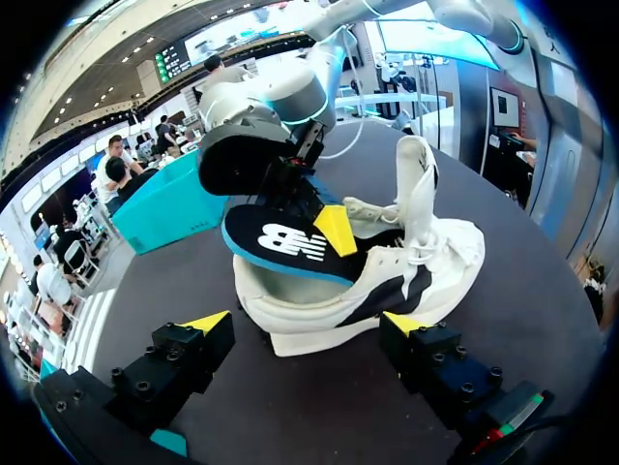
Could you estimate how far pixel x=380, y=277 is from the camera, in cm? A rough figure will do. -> About 14 centimetres
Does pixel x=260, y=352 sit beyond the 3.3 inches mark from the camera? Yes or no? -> Yes
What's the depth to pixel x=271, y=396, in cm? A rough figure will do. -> About 16 centimetres
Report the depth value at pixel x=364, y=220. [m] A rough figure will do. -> About 0.18 metres
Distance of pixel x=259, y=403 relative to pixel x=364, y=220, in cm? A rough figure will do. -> About 21 centimetres
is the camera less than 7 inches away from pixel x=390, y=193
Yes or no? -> No
